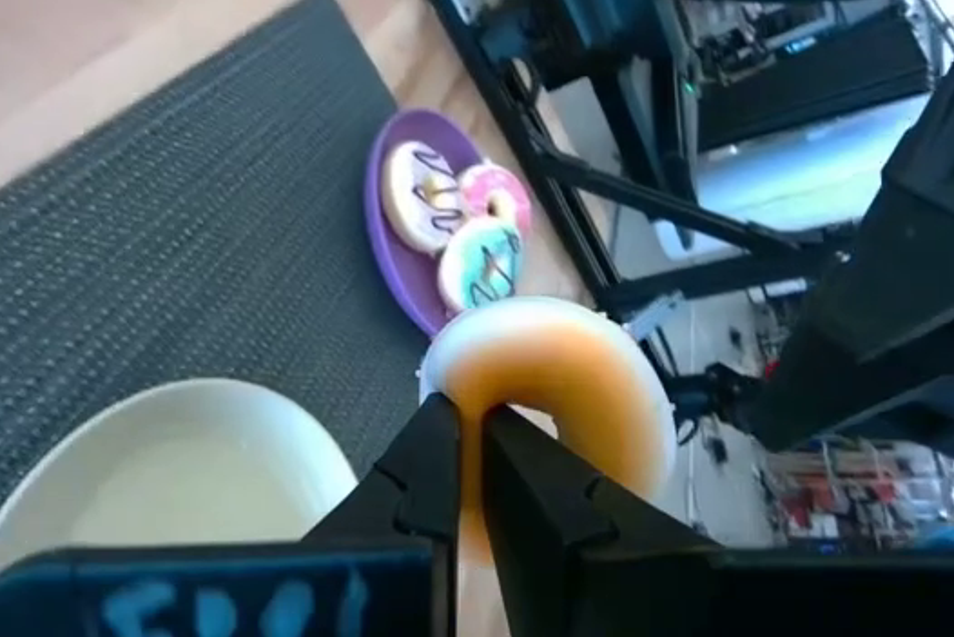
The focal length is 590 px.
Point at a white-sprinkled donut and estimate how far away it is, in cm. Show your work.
Pixel: (419, 182)
Opposite edges: (395, 147), (445, 246)
Size in the image = √((445 − 395)² + (246 − 147)²) = 111 px
True size ≈ 8.8 cm
Depth = focal length × true size / size in the image = 590 × 8.8 / 111 = 46.8 cm
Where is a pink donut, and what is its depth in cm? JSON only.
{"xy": [496, 196], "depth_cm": 52.7}
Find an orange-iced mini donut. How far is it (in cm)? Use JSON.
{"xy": [532, 352], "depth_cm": 10.4}
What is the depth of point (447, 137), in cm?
53.4
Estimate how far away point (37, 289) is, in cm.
26.0
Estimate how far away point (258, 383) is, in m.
0.345
